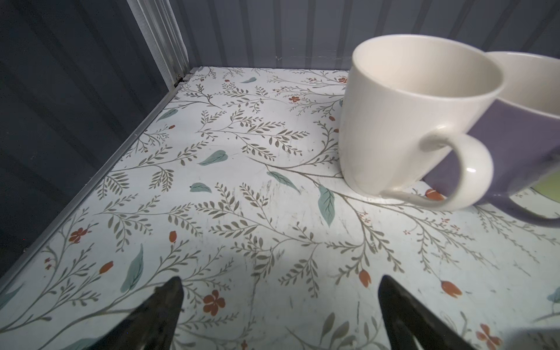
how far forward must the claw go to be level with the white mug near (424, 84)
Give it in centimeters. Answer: 10.7cm
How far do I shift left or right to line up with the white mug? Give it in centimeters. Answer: 11.7cm to the right
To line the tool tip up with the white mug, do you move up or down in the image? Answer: Up
